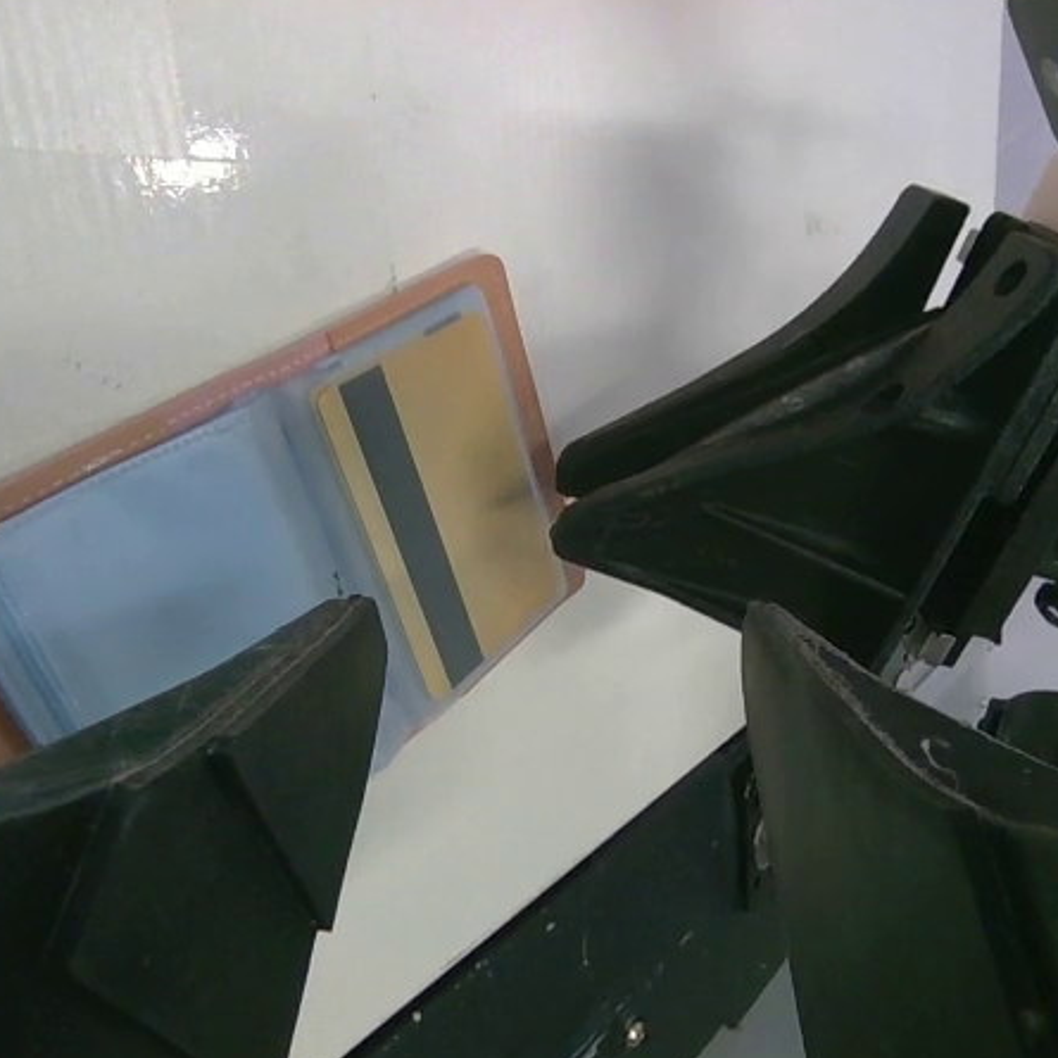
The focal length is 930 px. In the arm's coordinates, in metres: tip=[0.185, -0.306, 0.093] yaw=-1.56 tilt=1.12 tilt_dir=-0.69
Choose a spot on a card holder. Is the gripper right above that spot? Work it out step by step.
Card holder: pixel (372, 460)
Spot straight below the gripper: (269, 556)
Offset right in the picture ≈ 0.028 m
Offset up in the picture ≈ 0.019 m
Picture right, in the arm's axes = (cos(yaw), sin(yaw)) = (cos(-1.56), sin(-1.56)) = (0.011, -1.000)
Picture up, in the arm's axes = (-sin(yaw), cos(yaw)) = (1.000, 0.011)
Move = offset right × picture right + offset up × picture up = 0.028 × (0.011, -1.000) + 0.019 × (1.000, 0.011) = (0.019, -0.028) m
New position = tip + move = (0.185, -0.306) + (0.019, -0.028) = (0.204, -0.334) m
Length of the move = √(0.019² + (-0.028)²) = 0.034 m
Lined up (within 0.02 m)? 0.034 ≥ 0.02, so no
